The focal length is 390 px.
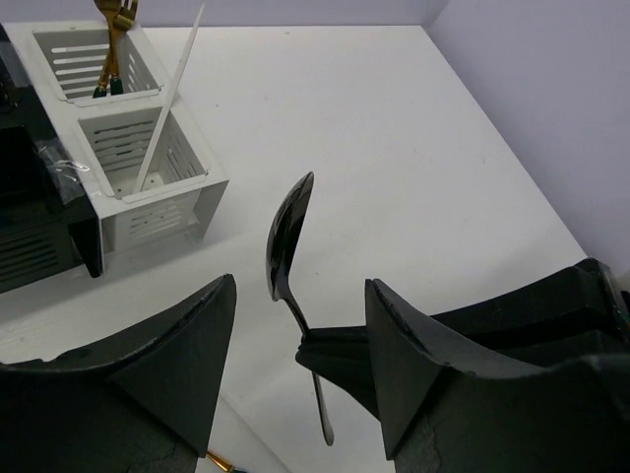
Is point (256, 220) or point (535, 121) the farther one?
point (535, 121)

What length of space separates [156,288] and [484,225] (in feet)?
1.82

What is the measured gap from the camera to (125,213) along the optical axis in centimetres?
29.2

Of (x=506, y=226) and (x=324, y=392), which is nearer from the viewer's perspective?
(x=324, y=392)

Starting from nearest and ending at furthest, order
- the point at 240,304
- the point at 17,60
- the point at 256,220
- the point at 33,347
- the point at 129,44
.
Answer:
the point at 17,60 → the point at 33,347 → the point at 129,44 → the point at 240,304 → the point at 256,220

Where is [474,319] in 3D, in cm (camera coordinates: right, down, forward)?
(6.7, 3.4, 15.9)

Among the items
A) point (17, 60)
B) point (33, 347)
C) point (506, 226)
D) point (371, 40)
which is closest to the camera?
point (17, 60)

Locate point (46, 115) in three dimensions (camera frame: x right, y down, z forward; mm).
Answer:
(-203, -93, 289)

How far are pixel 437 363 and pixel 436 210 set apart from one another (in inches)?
23.90

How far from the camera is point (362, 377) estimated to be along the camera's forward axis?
17.0 centimetres

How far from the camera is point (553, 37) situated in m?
0.74

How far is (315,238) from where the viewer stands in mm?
511

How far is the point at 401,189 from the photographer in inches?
24.64

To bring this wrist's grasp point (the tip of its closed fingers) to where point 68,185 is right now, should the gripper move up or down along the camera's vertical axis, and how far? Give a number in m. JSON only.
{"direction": "up", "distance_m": 0.056}

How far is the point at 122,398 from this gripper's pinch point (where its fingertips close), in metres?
0.09

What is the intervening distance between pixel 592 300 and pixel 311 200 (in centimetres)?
42.1

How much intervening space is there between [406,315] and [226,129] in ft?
1.55

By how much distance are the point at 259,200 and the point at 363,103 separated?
30.5 centimetres

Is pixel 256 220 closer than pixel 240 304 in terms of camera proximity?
No

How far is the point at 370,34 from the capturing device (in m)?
0.78

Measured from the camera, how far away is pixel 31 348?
0.33m

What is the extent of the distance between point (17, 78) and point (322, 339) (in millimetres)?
307

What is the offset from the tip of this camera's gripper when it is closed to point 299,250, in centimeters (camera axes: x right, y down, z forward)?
(-1.2, -0.3, 34.3)

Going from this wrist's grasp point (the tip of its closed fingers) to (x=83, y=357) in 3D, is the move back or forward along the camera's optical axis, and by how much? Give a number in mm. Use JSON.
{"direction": "back", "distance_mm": 78}

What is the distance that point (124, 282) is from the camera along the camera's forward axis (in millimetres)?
385

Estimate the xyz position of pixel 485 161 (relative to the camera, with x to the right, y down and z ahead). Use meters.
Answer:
(0.347, -0.157, 0.772)

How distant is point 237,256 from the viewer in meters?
0.45
